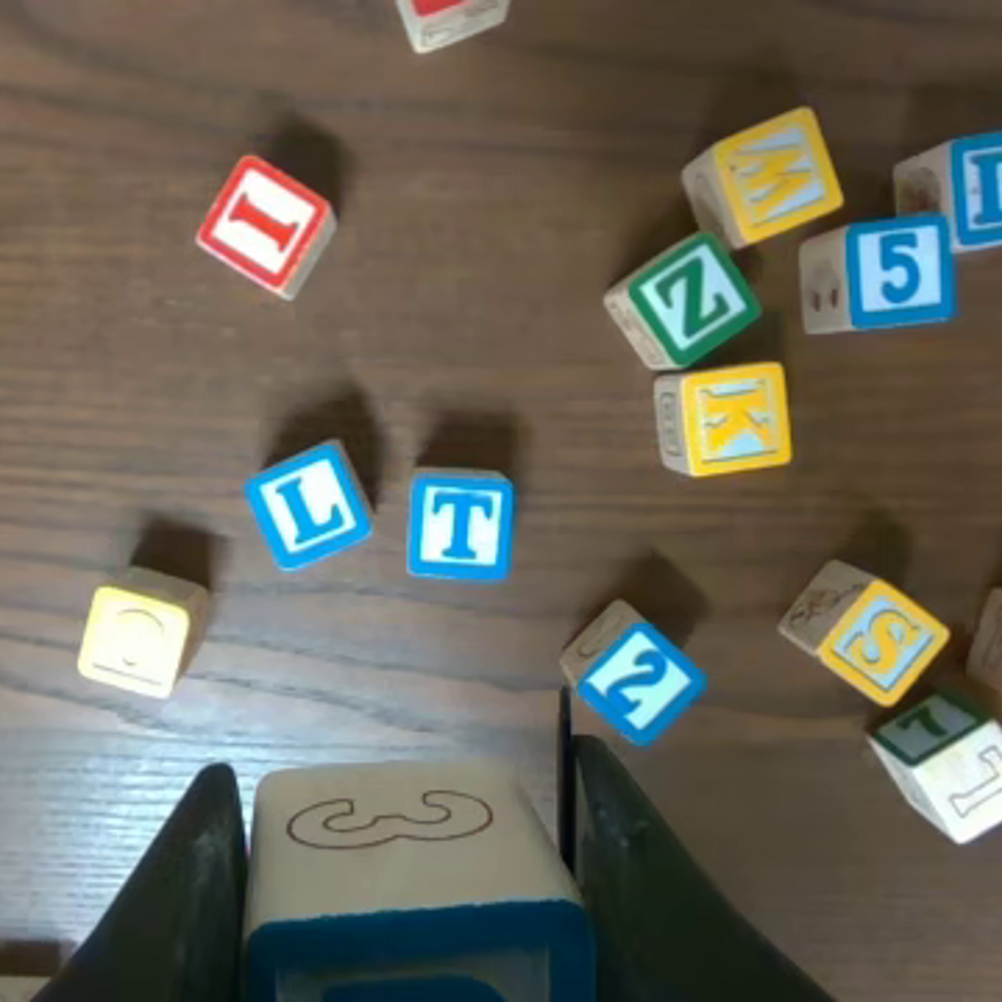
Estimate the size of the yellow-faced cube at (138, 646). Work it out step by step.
Physical size ≈ 3.7 cm
Edges: (126, 689), (159, 574)
Size in pixels = √((159 - 126)² + (689 - 574)²) = 120 px
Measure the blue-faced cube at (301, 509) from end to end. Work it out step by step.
Physical size ≈ 3.2 cm
Edges: (259, 528), (357, 486)
Size in pixels = √((357 - 259)² + (528 - 486)²) = 107 px
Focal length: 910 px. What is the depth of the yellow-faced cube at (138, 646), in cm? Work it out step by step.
Depth = focal length · physical size / size in pixels = 910 · 3.7 / 120 = 28.1 cm
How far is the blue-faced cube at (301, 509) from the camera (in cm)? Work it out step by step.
Depth = focal length · physical size / size in pixels = 910 · 3.2 / 107 = 27.2 cm
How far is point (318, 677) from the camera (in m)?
0.31
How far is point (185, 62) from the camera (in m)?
0.28
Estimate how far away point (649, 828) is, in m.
0.08
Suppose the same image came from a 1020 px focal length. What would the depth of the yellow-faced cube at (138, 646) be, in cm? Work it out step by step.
Depth = focal length · physical size / size in pixels = 1020 · 3.7 / 120 = 31.4 cm
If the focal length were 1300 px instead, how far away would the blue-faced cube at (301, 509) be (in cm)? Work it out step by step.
Depth = focal length · physical size / size in pixels = 1300 · 3.2 / 107 = 38.9 cm
